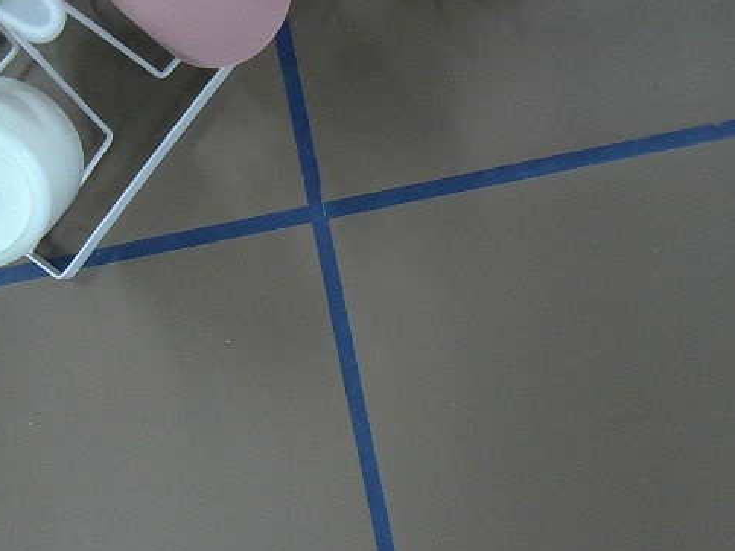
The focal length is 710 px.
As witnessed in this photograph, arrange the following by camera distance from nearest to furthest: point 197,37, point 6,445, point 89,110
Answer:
point 197,37
point 89,110
point 6,445

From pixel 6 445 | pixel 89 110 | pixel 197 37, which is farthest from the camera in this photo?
pixel 6 445

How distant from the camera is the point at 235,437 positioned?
40.7 centimetres

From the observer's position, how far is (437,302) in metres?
0.412

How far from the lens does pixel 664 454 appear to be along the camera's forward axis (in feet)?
1.362

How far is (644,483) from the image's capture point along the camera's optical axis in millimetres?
414

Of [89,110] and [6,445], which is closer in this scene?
[89,110]

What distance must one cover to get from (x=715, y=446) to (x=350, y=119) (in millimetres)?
281

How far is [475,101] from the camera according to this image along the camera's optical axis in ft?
1.357

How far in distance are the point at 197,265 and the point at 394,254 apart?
115mm

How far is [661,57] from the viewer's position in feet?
1.369

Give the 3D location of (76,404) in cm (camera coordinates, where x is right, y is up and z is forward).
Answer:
(-17.1, -7.6, 40.4)

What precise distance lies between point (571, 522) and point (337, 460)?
139mm

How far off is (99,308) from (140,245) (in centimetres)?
4.4

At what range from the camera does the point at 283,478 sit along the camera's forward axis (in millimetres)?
408

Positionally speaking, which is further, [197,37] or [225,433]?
[225,433]

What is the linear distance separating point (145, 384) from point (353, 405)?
123 mm

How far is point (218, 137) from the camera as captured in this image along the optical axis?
0.409m

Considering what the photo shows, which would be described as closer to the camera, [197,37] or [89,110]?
[197,37]

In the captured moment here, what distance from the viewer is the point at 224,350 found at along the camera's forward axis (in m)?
0.408

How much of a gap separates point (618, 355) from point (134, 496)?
0.959ft

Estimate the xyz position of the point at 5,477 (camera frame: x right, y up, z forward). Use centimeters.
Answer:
(-21.4, -11.9, 40.2)

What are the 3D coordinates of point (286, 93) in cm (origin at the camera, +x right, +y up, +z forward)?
(-4.7, 10.5, 41.1)
